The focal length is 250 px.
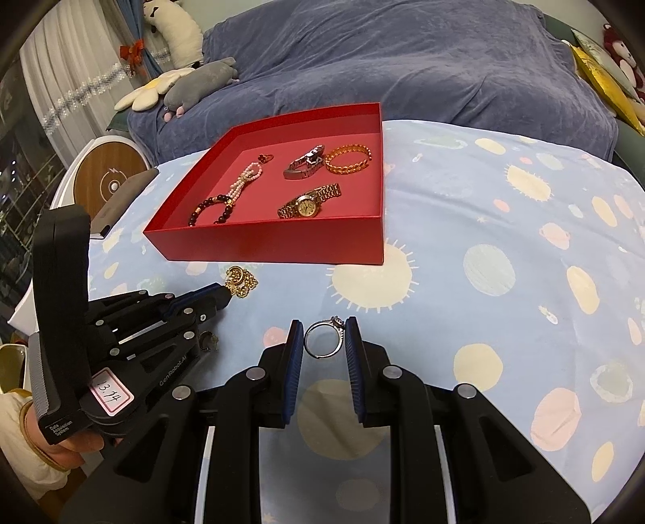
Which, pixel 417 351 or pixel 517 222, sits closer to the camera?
pixel 417 351

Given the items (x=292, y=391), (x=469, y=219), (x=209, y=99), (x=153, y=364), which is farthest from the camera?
(x=209, y=99)

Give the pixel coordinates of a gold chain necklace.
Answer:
[241,282]

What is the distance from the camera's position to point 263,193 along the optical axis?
0.284 meters

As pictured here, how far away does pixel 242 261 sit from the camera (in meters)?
0.220

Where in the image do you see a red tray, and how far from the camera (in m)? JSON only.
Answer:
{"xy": [265, 241], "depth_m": 0.189}

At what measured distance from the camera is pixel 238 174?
1.089ft

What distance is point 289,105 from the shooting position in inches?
28.65

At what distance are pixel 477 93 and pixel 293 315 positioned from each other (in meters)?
0.836

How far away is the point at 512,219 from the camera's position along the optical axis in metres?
0.183

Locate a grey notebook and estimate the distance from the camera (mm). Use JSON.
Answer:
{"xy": [120, 201], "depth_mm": 405}

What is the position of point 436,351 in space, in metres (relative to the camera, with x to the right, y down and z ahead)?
(0.072, 0.057, 0.138)

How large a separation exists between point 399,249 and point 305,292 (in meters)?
0.082

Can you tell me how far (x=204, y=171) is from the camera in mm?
301

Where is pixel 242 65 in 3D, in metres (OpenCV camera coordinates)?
(-0.452, -1.117, 1.026)

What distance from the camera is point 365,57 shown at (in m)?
0.749

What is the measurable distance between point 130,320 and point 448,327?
0.730ft

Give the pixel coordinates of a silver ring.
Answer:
[324, 338]

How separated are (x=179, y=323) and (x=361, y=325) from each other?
120mm

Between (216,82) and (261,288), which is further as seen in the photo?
(216,82)

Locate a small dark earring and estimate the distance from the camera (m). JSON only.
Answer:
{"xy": [210, 342], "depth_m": 0.173}

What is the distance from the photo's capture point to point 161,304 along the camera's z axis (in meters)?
0.159
